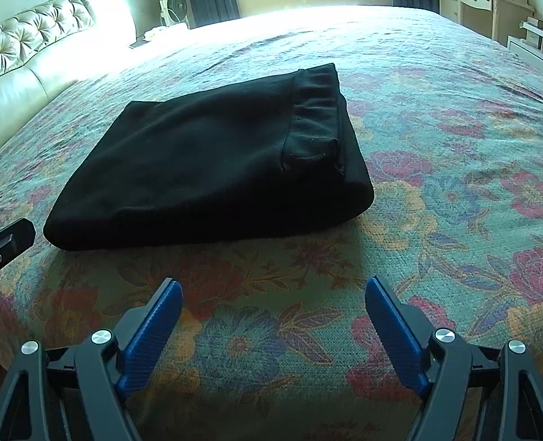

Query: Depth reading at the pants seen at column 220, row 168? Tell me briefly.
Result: Depth: 21.1 cm.
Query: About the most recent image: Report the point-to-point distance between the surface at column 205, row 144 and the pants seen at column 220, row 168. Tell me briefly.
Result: They're about 3.8 cm apart.
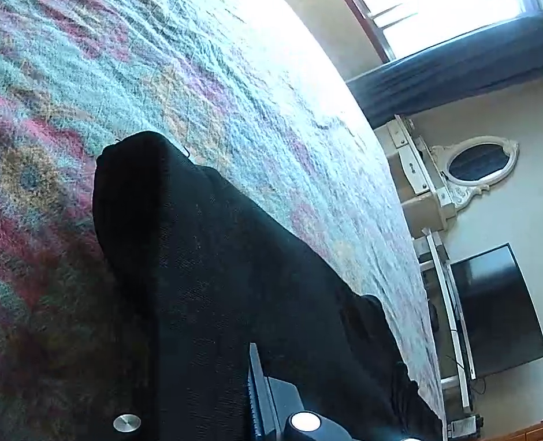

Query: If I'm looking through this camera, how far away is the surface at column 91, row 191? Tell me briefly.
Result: About 12.3 cm from the camera.
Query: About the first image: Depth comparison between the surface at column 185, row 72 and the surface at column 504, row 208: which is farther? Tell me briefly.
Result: I think the surface at column 185, row 72.
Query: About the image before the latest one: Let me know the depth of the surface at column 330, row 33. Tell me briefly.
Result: It's 62.6 cm away.
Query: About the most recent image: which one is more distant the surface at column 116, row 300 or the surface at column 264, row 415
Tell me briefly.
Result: The surface at column 116, row 300, by depth.
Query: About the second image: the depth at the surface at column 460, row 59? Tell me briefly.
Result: The camera is 276.1 cm from the surface at column 460, row 59.
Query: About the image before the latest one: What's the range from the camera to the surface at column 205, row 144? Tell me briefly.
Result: Approximately 23.2 cm.
